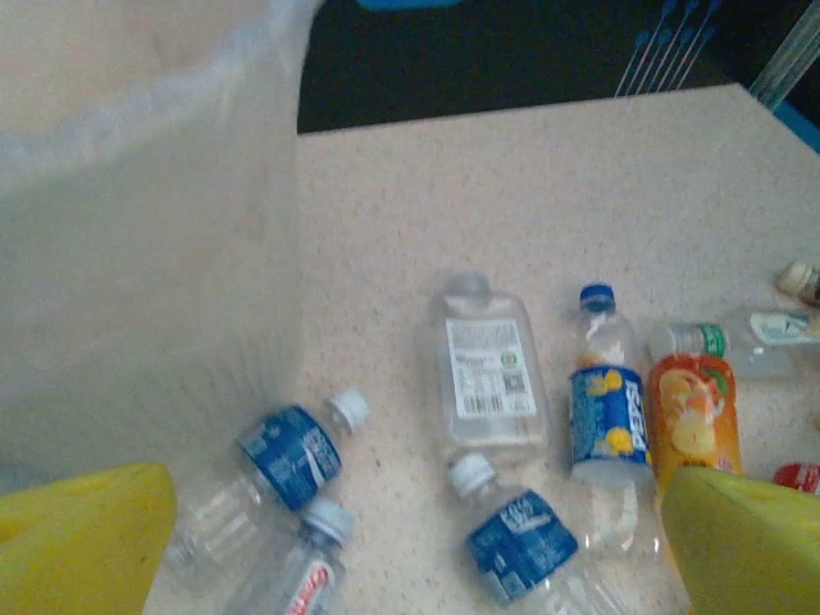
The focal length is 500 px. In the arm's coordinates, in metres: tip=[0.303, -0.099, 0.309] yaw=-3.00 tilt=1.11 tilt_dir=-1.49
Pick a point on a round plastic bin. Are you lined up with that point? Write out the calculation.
Round plastic bin: pixel (130, 283)
Going straight down, the gripper lands: below the picture
Offset right in the picture: about -0.092 m
Offset up in the picture: about 0.074 m
Picture right, in the arm's axes = (cos(yaw), sin(yaw)) = (cos(-3.00), sin(-3.00)) = (-0.990, -0.141)
Picture up, in the arm's axes = (-sin(yaw), cos(yaw)) = (0.141, -0.990)
Move = offset right * picture right + offset up * picture up = -0.092 * (-0.990, -0.141) + 0.074 * (0.141, -0.990) = (0.102, -0.060) m
New position = tip + move = (0.303, -0.099) + (0.102, -0.060) = (0.405, -0.159) m
Length of the move = sqrt(0.102^2 + (-0.060)^2) = 0.118 m
Lined up (within 0.02 m)? 0.118 >= 0.02, so no
